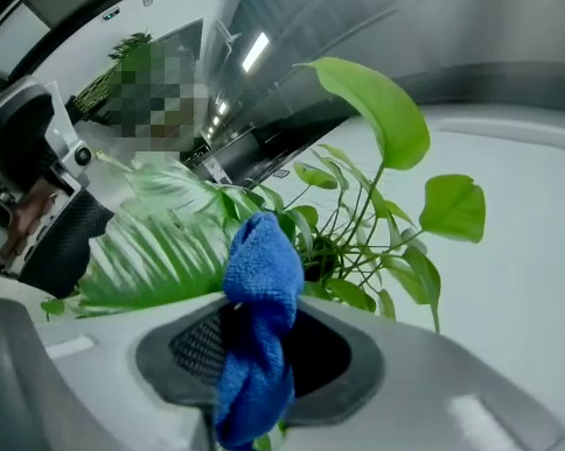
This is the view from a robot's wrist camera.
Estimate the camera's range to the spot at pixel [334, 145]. Close to 166.5 cm.
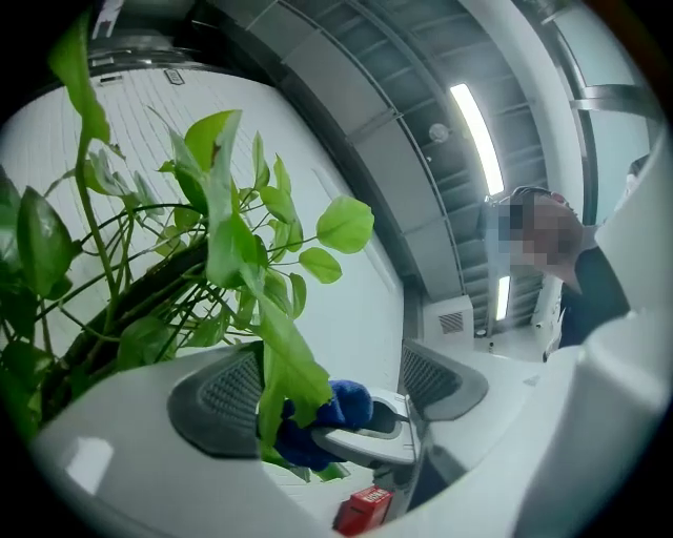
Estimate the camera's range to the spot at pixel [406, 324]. Close to 206.1 cm.
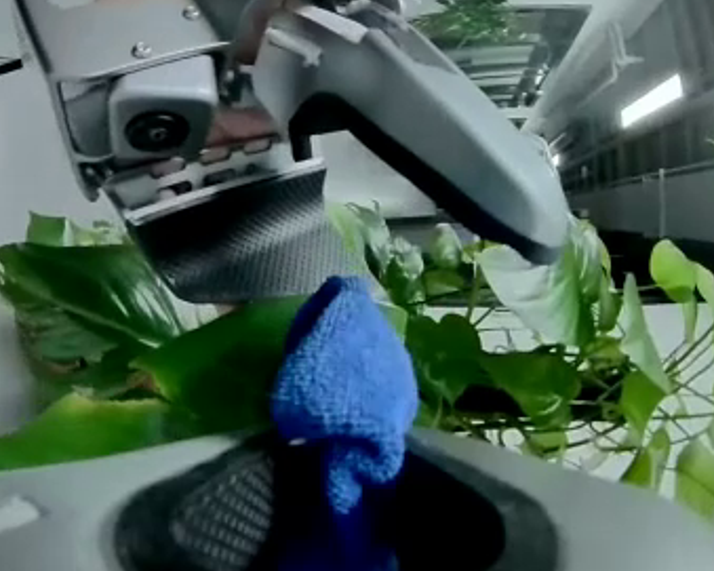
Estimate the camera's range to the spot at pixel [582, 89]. Close to 350.5 cm.
